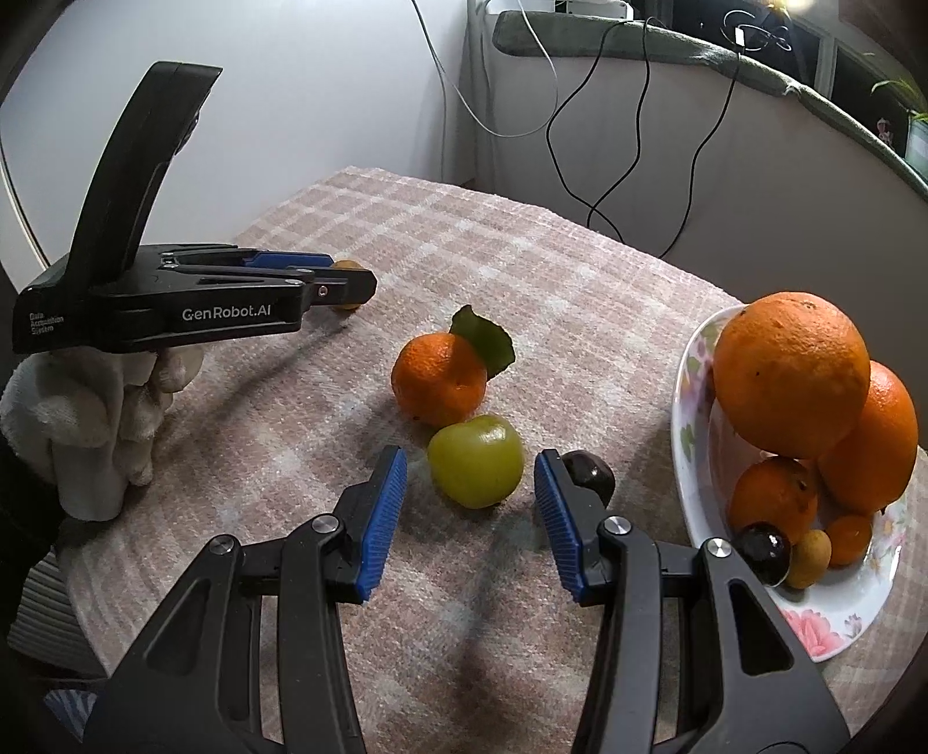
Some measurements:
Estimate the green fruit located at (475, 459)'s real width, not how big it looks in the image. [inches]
1.3
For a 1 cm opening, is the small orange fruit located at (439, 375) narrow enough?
Nope
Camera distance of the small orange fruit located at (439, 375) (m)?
0.128
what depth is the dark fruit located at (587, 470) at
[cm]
11.3
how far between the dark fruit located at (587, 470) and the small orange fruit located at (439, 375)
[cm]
6.2
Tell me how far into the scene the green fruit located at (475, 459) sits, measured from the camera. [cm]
11.3
